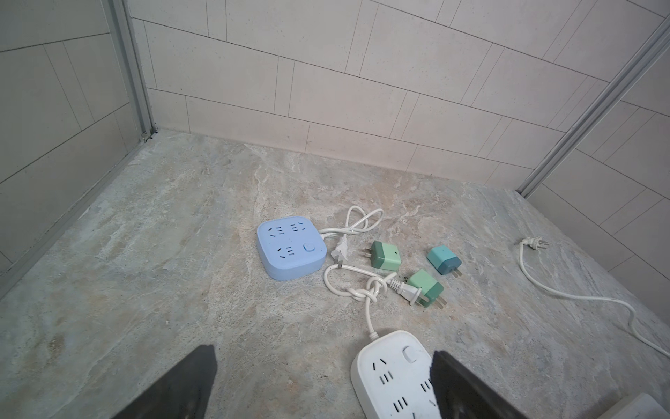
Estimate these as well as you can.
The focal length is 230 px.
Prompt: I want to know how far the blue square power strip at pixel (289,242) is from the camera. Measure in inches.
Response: It's 14.3 inches away.

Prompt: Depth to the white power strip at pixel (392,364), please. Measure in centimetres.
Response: Estimated at 27.0 centimetres.

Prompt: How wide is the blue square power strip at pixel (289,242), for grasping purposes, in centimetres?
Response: Close to 10.0 centimetres.

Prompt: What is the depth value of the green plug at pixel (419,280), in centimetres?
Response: Around 37.9 centimetres.

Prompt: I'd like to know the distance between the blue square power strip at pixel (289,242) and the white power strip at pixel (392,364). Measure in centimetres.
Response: It's about 20.4 centimetres.

